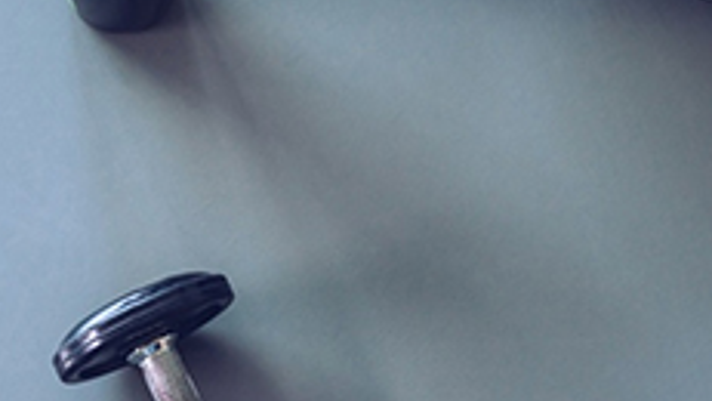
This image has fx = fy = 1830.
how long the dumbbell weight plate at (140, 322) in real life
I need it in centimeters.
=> 13.8 cm
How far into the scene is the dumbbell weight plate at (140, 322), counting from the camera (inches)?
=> 51.8 in
